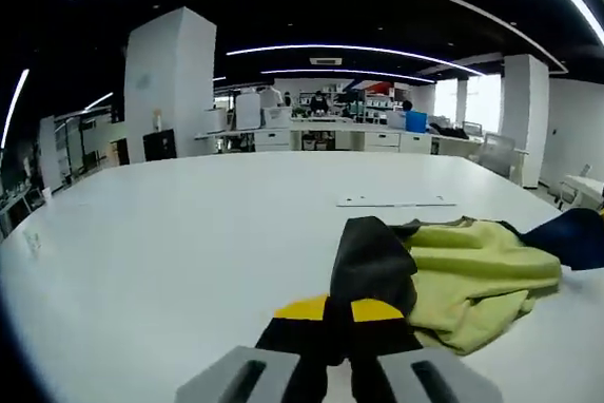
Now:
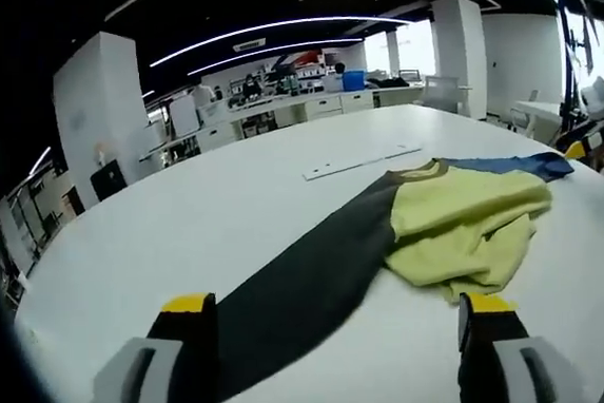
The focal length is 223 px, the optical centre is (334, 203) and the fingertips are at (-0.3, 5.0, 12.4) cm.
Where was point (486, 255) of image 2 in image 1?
[459, 318]
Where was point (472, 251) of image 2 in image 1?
[449, 310]
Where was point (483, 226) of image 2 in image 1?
[475, 289]
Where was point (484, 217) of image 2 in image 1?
[482, 283]
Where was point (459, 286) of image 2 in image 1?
[422, 336]
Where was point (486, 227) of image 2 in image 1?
[476, 291]
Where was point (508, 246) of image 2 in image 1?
[490, 317]
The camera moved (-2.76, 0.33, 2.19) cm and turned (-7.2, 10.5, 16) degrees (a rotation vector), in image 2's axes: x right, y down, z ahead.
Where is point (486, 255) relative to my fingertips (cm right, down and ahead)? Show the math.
Match in image 1: (459, 318)
Lens distortion: too large to triangulate
Estimated depth ≈ 19.6 cm
Right of the camera ≈ 16.4 cm
Down from the camera ≈ 5.6 cm
Offset = (right, down, depth) − fingertips = (16.4, 5.6, 19.6) − (-0.3, 5.0, 12.4) = (16.7, 0.6, 7.2) cm
Would closing now pinch that exact spot? no
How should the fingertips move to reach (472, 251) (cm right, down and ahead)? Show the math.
Match in image 1: (449, 310)
Lens distortion: too large to triangulate
Estimated depth ≈ 20.6 cm
Right of the camera ≈ 15.1 cm
Down from the camera ≈ 5.2 cm
Offset = (right, down, depth) − fingertips = (15.1, 5.2, 20.6) − (-0.3, 5.0, 12.4) = (15.4, 0.2, 8.2) cm
Would closing now pinch that exact spot? no
